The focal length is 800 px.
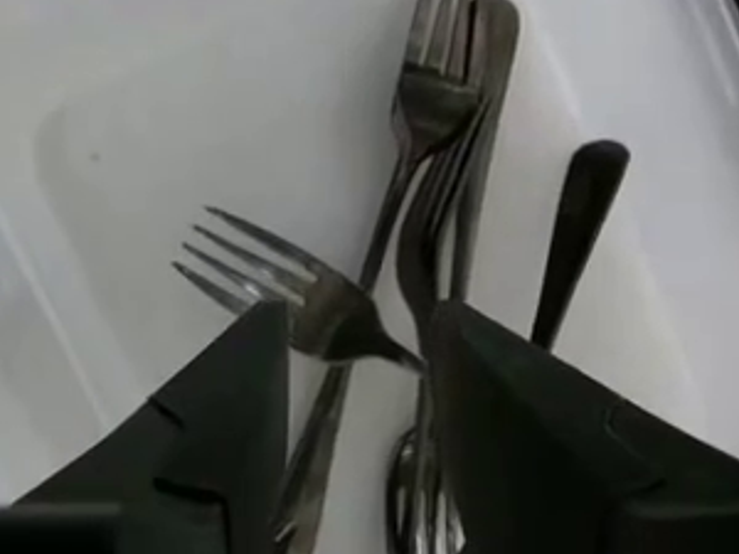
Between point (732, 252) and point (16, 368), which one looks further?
point (732, 252)

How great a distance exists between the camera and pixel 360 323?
0.24 m

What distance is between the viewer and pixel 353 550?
250 millimetres

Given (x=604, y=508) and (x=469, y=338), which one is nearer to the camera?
(x=604, y=508)

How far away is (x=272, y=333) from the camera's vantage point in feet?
0.31

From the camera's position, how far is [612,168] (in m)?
0.27

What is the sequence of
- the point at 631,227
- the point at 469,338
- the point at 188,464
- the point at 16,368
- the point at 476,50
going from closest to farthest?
the point at 188,464 → the point at 469,338 → the point at 16,368 → the point at 476,50 → the point at 631,227

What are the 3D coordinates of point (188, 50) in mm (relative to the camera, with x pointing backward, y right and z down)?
(-229, -54, -67)

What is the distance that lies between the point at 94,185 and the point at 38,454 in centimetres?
7.6

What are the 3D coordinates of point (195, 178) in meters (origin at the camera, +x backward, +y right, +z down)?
(-0.231, -0.051, -0.029)

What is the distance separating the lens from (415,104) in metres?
0.24

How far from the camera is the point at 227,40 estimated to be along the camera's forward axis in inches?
9.14

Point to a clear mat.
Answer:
[673, 40]

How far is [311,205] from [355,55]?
4.9cm

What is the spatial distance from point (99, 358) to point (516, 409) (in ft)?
0.55

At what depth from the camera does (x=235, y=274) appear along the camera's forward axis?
23.0 cm

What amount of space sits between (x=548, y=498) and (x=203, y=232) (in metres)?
0.17

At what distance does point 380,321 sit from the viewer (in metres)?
0.24
